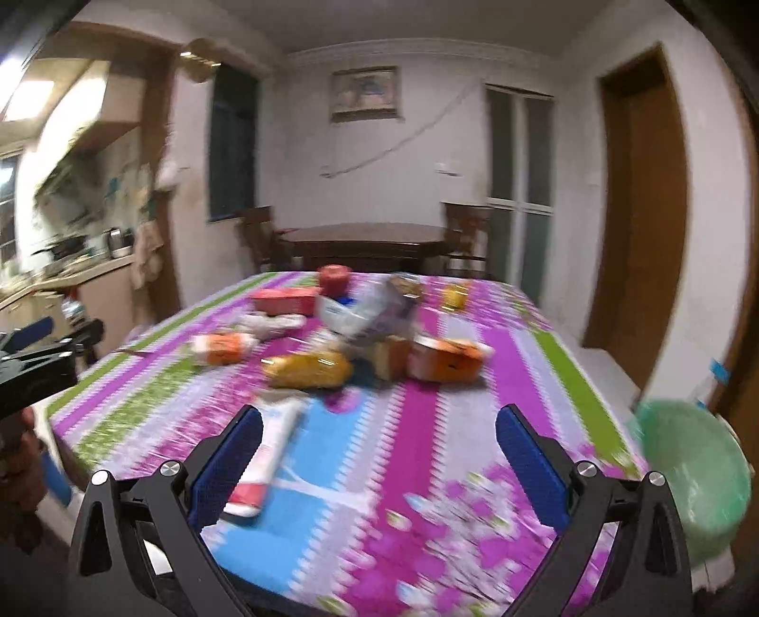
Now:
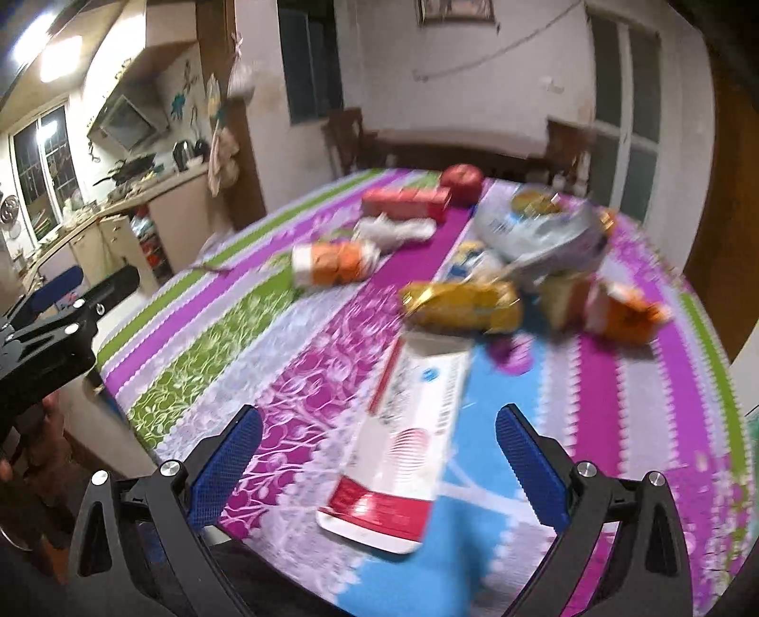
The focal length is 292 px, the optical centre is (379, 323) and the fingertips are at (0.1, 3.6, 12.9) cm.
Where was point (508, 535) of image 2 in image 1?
[328, 513]
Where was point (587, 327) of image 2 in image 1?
[411, 375]
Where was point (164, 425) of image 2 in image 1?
[102, 455]
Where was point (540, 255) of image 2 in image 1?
[359, 327]
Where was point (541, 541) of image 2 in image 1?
[355, 518]
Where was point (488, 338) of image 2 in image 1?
[325, 391]
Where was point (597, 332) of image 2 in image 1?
[421, 378]
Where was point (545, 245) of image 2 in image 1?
[361, 319]
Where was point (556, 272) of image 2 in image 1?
[373, 337]
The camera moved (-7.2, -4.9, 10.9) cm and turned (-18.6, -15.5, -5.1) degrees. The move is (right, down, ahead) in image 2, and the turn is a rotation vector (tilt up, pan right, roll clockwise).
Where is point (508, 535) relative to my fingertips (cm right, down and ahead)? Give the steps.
In image 1: (328, 513)
Lens distortion: too large to triangulate
Estimated depth ≈ 12.9 cm
Right of the camera ≈ 7.8 cm
Down from the camera ≈ 12.9 cm
Offset = (right, down, depth) − fingertips = (7.8, 12.9, 12.9) − (0.1, 3.6, 12.9) = (7.7, 9.3, 0.0) cm
Between the fingers? no
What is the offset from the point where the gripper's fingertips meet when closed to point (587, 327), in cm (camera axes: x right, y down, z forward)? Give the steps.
In image 1: (411, 375)
Lens distortion: too large to triangulate
Estimated depth ≈ 24.0 cm
Right of the camera ≈ 21.1 cm
Down from the camera ≈ 0.5 cm
Offset = (right, down, depth) − fingertips = (21.1, 0.5, 24.0) − (0.1, 3.6, 12.9) = (21.0, -3.1, 11.1) cm
Between the fingers? no
